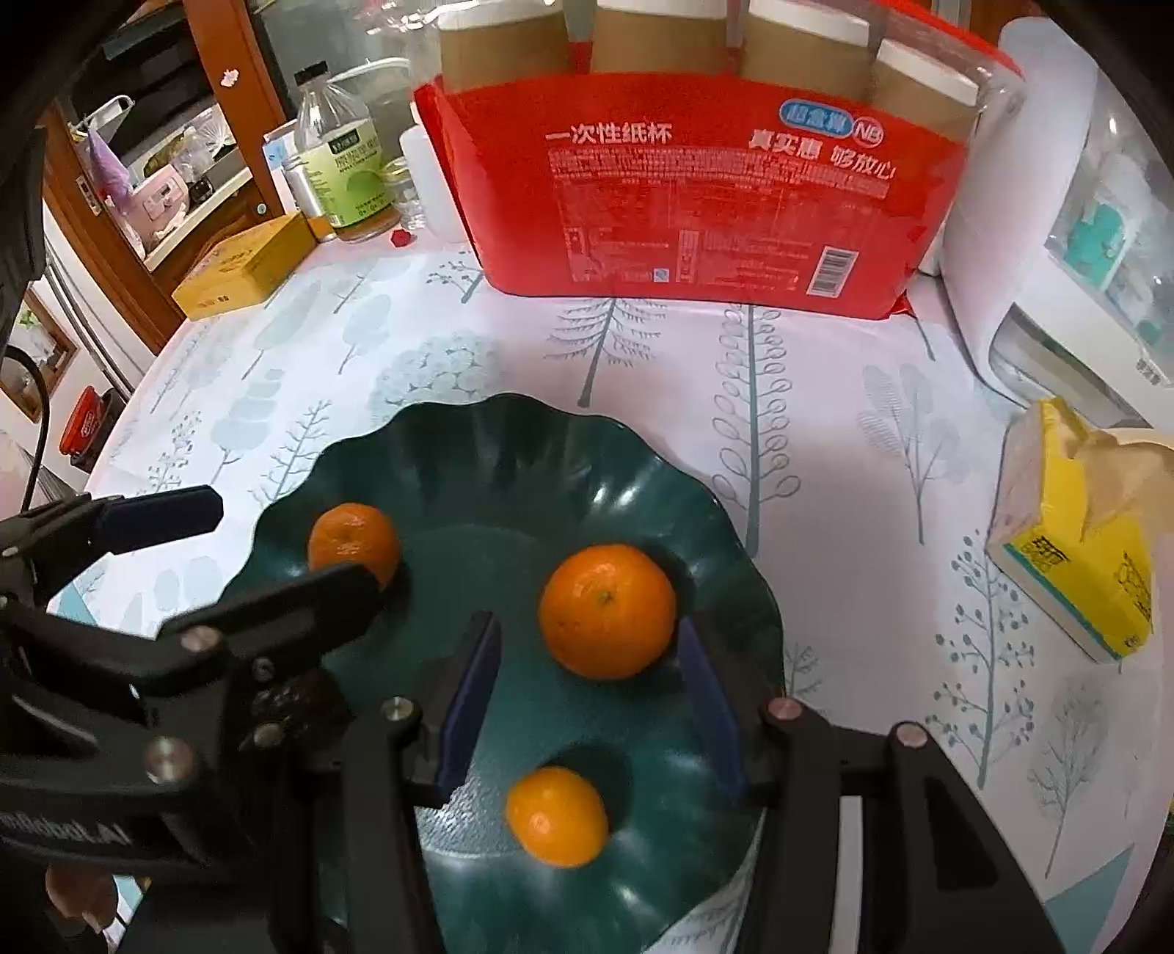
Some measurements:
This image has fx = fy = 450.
width of the larger bright orange mandarin at (x=609, y=604) in scene ... 45 mm.
